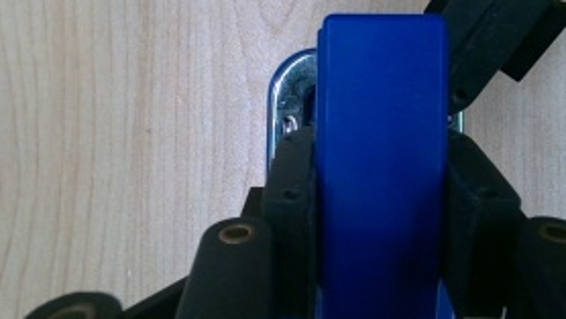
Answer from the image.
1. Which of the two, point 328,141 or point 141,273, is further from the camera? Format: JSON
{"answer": "point 141,273"}
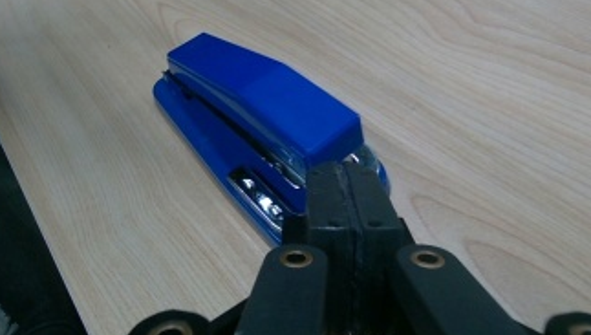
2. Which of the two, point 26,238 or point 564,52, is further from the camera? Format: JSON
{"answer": "point 26,238"}
